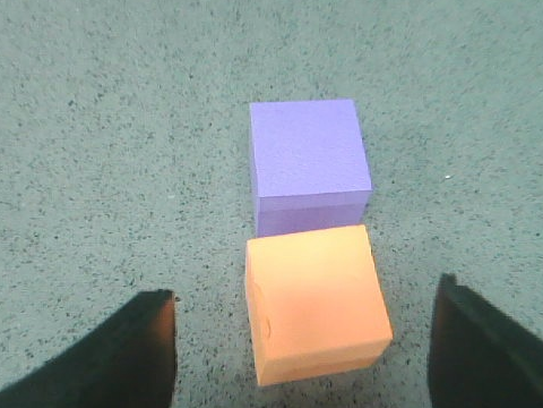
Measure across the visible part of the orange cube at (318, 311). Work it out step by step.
Physical span: about 7.3 cm
Edges: (307, 231), (327, 373)
Apparent span = sqrt((327 - 307)^2 + (373 - 231)^2) = 143 px
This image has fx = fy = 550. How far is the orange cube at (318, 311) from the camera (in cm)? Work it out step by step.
Depth = focal length * physical span / apparent span = 550 * 7.3 / 143 = 28.1 cm
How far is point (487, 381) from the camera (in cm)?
9.2
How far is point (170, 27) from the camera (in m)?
0.414
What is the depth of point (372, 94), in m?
0.399
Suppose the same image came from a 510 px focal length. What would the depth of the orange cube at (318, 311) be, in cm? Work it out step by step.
Depth = focal length * physical span / apparent span = 510 * 7.3 / 143 = 26.0 cm
